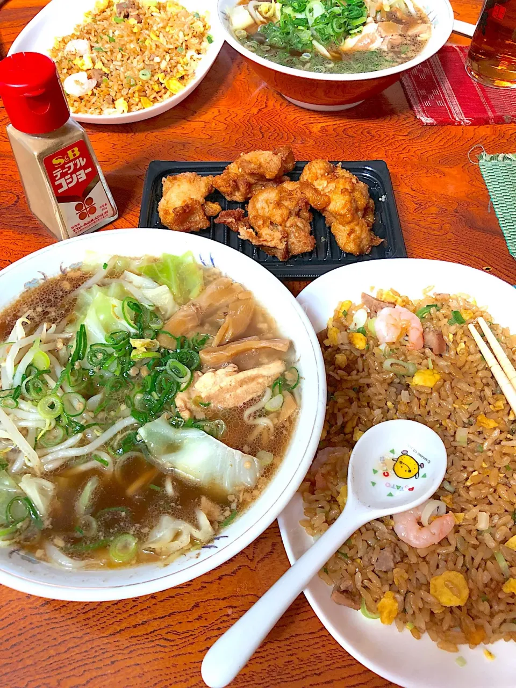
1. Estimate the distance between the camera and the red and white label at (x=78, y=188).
14.1 inches
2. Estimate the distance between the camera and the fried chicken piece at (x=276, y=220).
15.1 inches
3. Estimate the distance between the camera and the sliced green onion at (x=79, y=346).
12.1 inches
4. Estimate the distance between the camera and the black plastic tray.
15.7 inches
